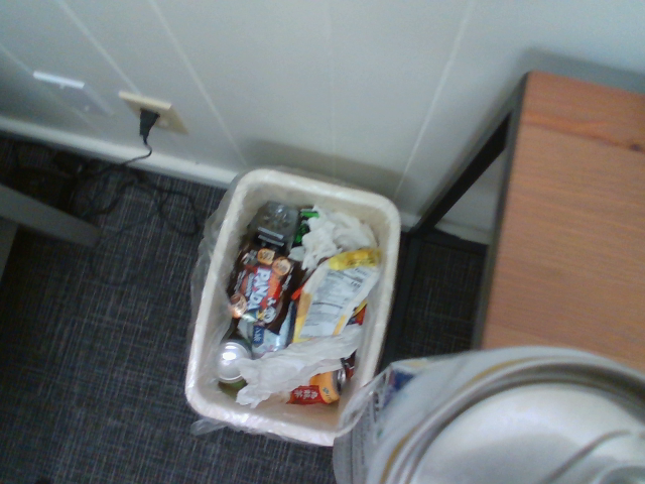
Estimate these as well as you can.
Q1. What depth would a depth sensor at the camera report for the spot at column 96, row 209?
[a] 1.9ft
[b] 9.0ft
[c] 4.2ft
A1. [c]

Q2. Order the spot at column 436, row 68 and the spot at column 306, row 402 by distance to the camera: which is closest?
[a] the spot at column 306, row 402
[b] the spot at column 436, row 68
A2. [b]

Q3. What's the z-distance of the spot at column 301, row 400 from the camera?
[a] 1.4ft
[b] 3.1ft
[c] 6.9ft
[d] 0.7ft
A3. [b]

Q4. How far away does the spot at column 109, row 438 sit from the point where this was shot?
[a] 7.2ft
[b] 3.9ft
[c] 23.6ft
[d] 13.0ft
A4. [b]

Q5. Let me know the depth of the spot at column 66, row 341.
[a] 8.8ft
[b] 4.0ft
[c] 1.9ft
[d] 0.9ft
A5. [b]

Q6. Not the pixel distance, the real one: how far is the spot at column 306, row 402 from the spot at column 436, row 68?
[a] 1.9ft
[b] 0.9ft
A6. [a]

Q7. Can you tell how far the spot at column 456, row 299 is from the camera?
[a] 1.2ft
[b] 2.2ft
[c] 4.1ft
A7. [c]

